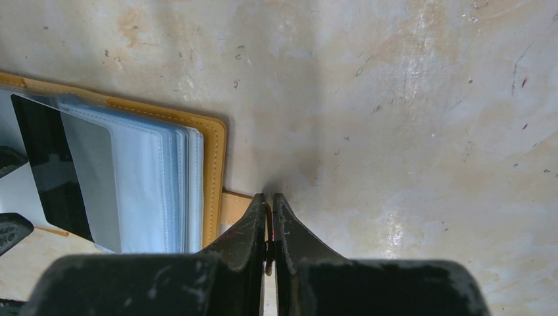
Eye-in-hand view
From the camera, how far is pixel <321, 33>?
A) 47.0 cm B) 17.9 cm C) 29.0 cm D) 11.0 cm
D) 11.0 cm
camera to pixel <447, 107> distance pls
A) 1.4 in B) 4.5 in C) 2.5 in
B) 4.5 in
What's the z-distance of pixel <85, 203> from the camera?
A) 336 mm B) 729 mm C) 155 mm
C) 155 mm
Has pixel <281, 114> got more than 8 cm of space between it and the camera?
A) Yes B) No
A) Yes
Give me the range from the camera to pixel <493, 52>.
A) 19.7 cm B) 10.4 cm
B) 10.4 cm
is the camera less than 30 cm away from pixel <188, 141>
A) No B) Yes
B) Yes
